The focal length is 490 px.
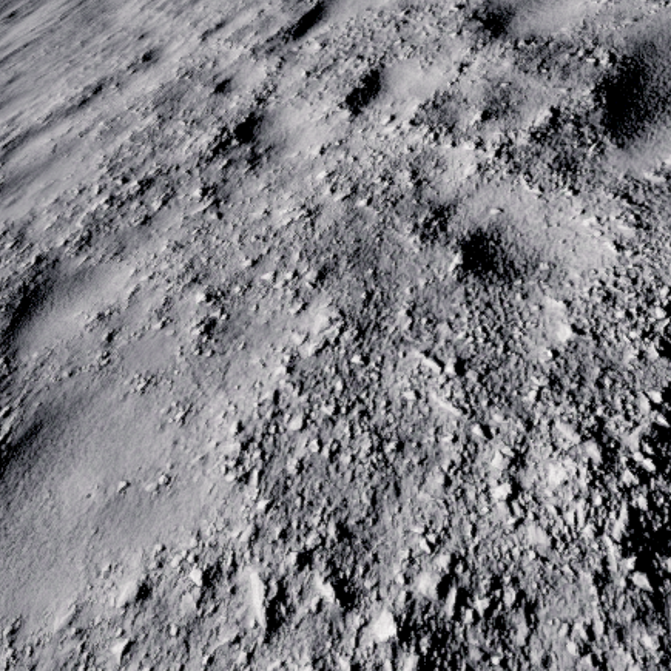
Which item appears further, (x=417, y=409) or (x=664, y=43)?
(x=664, y=43)

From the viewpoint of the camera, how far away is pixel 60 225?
14.0ft

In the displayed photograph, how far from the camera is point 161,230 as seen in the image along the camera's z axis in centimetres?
364

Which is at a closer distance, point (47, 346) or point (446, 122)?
point (47, 346)

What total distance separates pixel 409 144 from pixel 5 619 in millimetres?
3264

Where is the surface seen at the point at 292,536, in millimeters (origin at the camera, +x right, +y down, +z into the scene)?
(-153, 719, 1710)

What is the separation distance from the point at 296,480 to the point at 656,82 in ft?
9.45

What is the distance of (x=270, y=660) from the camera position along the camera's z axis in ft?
4.75

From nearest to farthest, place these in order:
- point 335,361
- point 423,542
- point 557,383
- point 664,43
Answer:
point 423,542 → point 557,383 → point 335,361 → point 664,43

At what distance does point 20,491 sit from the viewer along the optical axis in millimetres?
2279

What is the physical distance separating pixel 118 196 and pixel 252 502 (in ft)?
11.1

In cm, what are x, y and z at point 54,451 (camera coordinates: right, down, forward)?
(-137, 57, 239)

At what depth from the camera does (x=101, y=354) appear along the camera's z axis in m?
2.83

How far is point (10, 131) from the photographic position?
700 centimetres

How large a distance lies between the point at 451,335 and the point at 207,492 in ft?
3.95

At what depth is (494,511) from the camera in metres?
1.56

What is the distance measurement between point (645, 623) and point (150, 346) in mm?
2464

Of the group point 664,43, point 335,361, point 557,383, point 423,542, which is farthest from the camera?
point 664,43

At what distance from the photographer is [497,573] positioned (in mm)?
1428

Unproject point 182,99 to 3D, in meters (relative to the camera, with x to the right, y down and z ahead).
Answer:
(-1.63, -2.50, 5.51)

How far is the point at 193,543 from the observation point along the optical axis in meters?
1.81

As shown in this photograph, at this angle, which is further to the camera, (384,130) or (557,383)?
(384,130)

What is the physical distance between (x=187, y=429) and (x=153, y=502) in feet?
1.15
